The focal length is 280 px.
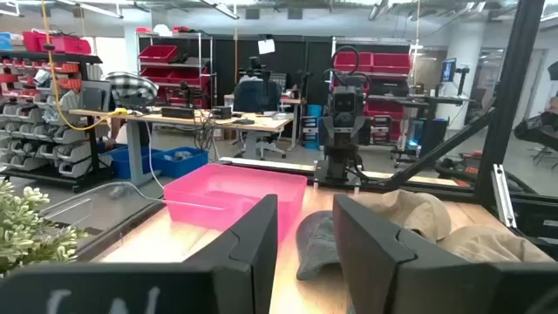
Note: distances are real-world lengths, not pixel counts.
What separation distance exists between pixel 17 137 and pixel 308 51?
11.685ft

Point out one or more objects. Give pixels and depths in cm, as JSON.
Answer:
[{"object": "green cap", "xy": [318, 244], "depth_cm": 44.6}]

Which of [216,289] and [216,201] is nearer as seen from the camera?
[216,289]

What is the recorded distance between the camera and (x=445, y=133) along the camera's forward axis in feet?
12.282

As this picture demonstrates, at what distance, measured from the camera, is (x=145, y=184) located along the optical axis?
114.24 inches

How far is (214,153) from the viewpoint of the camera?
3.546 metres

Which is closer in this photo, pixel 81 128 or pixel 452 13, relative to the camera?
pixel 81 128

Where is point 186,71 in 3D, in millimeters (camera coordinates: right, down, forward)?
(-1479, -1375, 4372)

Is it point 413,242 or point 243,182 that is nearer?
point 413,242

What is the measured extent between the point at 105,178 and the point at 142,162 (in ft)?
1.311

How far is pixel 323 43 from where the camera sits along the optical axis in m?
4.133

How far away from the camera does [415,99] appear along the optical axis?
3783 millimetres

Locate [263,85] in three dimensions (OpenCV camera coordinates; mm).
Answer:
(-159, -665, 2551)

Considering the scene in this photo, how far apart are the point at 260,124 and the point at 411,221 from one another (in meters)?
1.676

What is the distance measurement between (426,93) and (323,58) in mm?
1565

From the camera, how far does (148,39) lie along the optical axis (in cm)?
456.1

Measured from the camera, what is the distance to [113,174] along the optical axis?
9.780 ft

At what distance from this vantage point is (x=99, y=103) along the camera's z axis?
236.0cm
